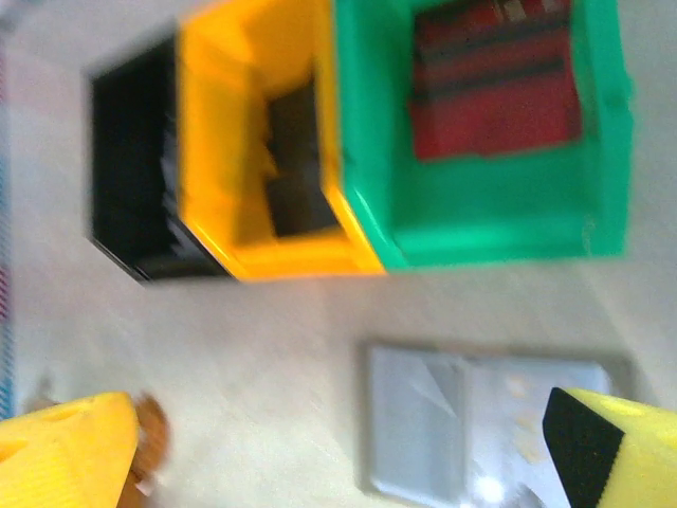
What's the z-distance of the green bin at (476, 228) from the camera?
About 21 cm.
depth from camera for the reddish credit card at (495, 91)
The reddish credit card at (495, 91) sits about 24 cm away.
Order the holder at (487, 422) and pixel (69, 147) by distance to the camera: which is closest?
That's the holder at (487, 422).
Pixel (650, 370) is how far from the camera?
Roughly 20 cm from the viewpoint.
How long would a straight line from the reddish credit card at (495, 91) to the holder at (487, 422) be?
Somewhere around 19 cm.
